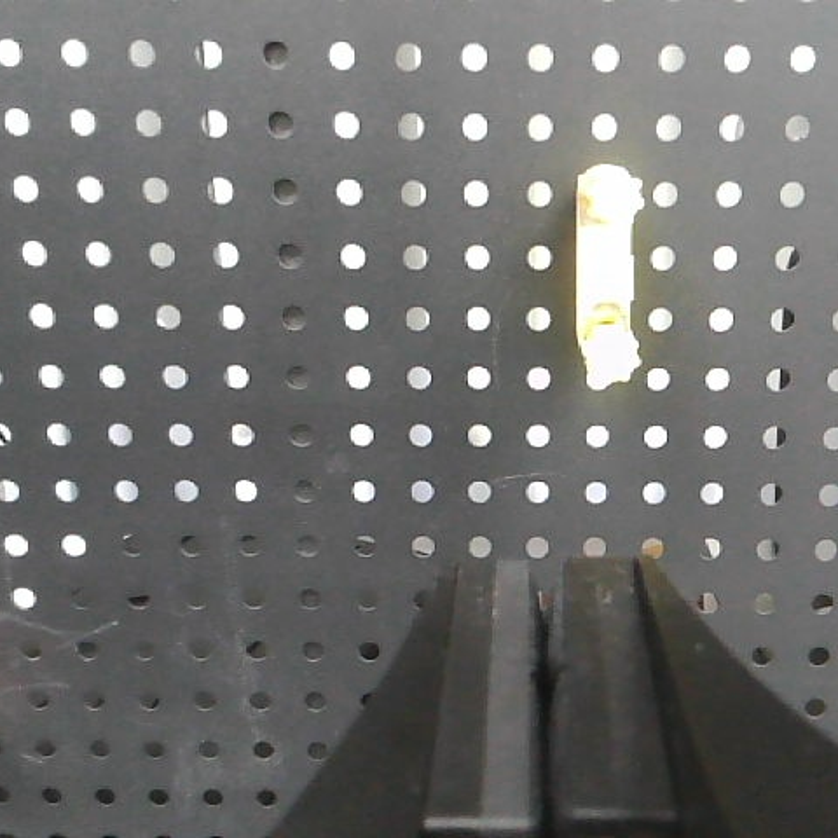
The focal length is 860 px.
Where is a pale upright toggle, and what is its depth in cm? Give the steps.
Location: (606, 281)
Endpoints: (606, 386), (610, 165)
Apparent size = √((610 − 606)² + (386 − 165)²) = 221 px
True size ≈ 5.4 cm
Depth = focal length × true size ÷ apparent size = 860 × 5.4 ÷ 221 = 21.0 cm
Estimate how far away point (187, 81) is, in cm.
21.5
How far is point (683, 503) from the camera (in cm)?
23.7
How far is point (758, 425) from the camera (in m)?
0.233
